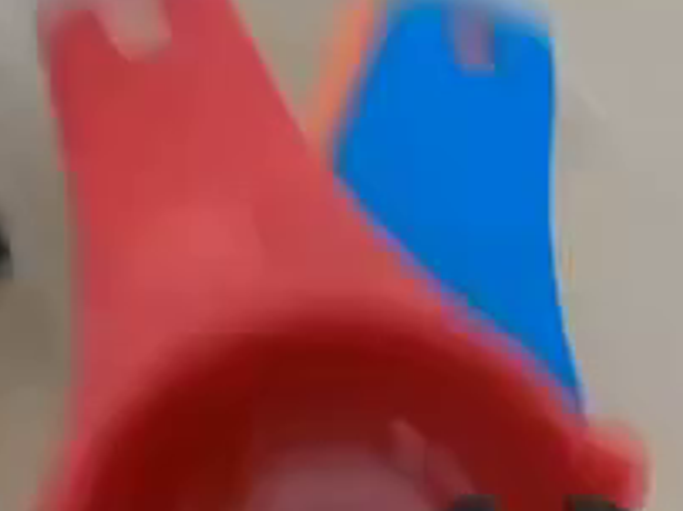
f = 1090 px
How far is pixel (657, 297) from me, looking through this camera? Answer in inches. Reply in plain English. The depth of pixel (657, 297) is 8.3 inches.
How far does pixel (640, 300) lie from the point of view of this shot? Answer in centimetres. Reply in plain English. From the lens, pixel (640, 300) is about 21.1 centimetres away.
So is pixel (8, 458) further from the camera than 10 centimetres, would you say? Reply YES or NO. YES
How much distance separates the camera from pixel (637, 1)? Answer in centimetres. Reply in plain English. In this image, the depth of pixel (637, 1) is roughly 23.2 centimetres.
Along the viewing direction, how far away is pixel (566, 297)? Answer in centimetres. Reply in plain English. The range from the camera to pixel (566, 297) is 21.1 centimetres.
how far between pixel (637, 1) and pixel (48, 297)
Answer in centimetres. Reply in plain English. Measured point to point, pixel (637, 1) and pixel (48, 297) are 13.5 centimetres apart.
